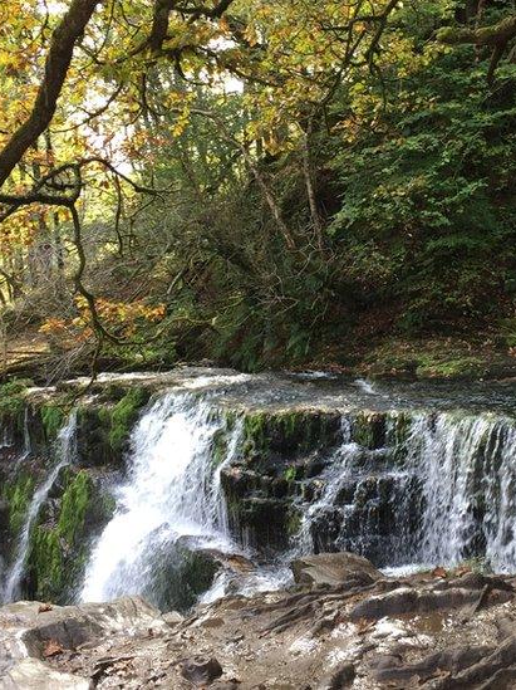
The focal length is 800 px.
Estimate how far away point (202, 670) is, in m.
4.824
